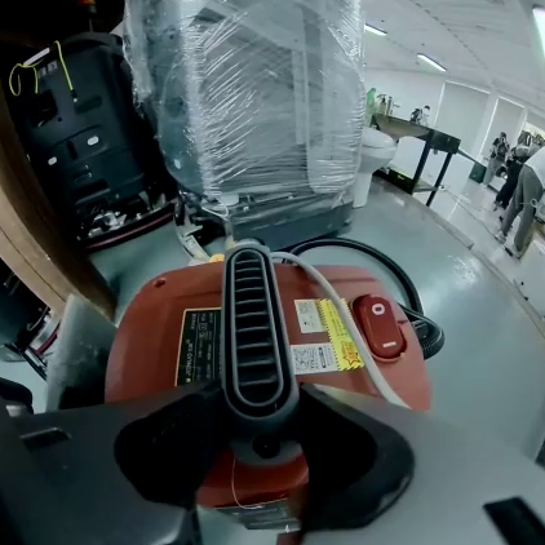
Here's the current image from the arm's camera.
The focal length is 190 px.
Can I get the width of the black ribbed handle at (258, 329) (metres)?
~0.034 m.
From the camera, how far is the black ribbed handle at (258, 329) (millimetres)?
~96 mm.
